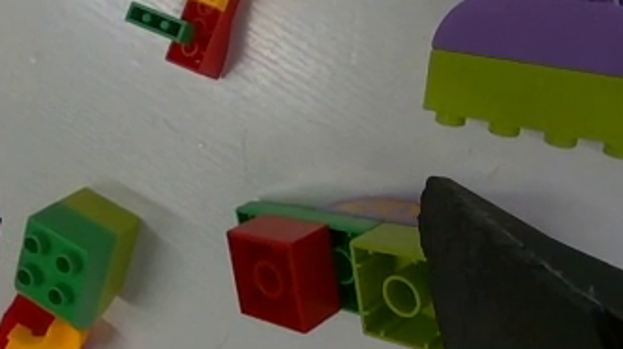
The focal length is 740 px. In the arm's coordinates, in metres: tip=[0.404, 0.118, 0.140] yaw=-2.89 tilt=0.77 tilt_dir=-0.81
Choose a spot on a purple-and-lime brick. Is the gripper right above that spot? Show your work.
Purple-and-lime brick: at (547, 75)
Spot straight below the gripper: (376, 79)
Error right in the image ≈ 0.058 m
Error up in the image ≈ 0.011 m
Image right, in the arm's axes = (cos(yaw), sin(yaw)) = (cos(-2.89), sin(-2.89)) = (-0.969, -0.249)
Image up, in the arm's axes = (-sin(yaw), cos(yaw)) = (0.249, -0.969)
Move = error right × image right + error up × image up = 0.058 × (-0.969, -0.249) + 0.011 × (0.249, -0.969) = (-0.053, -0.025) m
Goal = tip + move = (0.404, 0.118) + (-0.053, -0.025) = (0.351, 0.093) m
Distance to move = √((-0.053)² + (-0.025)²) = 0.059 m
Lined up (within 0.02 m)? 0.059 ≥ 0.02, so no
